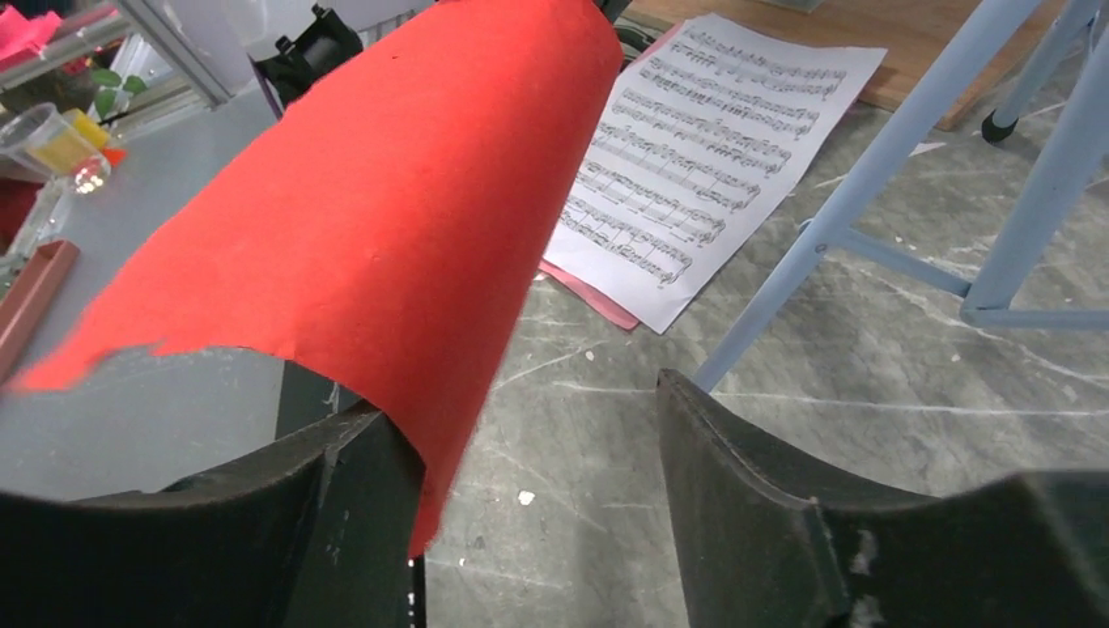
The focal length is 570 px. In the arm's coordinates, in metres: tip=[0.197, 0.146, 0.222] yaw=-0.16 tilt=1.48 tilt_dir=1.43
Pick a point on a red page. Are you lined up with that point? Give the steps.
Red page: at (402, 232)
Where the gripper would land if it went straight down: (660, 554)
Gap right in the picture ≈ -0.019 m
Gap up in the picture ≈ 0.018 m
Picture right, in the arm's axes = (cos(yaw), sin(yaw)) = (cos(-0.16), sin(-0.16)) = (0.987, -0.159)
Picture up, in the arm's axes = (-sin(yaw), cos(yaw)) = (0.159, 0.987)
Move = gap right × picture right + gap up × picture up = -0.019 × (0.987, -0.159) + 0.018 × (0.159, 0.987) = (-0.016, 0.021) m
Target = tip + move = (0.197, 0.146) + (-0.016, 0.021) = (0.181, 0.167) m
Distance to move = √((-0.016)² + 0.021²) = 0.026 m
Lined up (within 0.02 m)? 0.026 ≥ 0.02, so no
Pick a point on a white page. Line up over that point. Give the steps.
White page: at (726, 107)
Where the gripper would land if it went straight down: (660, 554)
Gap right in the picture ≈ 0.095 m
Gap up in the picture ≈ 0.361 m
Picture right, in the arm's axes = (cos(yaw), sin(yaw)) = (cos(-0.16), sin(-0.16)) = (0.987, -0.159)
Picture up, in the arm's axes = (-sin(yaw), cos(yaw)) = (0.159, 0.987)
Move = gap right × picture right + gap up × picture up = 0.095 × (0.987, -0.159) + 0.361 × (0.159, 0.987) = (0.151, 0.341) m
Target = tip + move = (0.197, 0.146) + (0.151, 0.341) = (0.348, 0.487) m
Distance to move = √(0.151² + 0.341²) = 0.373 m
Lined up before moving (within 0.02 m)? 0.373 ≥ 0.02, so no
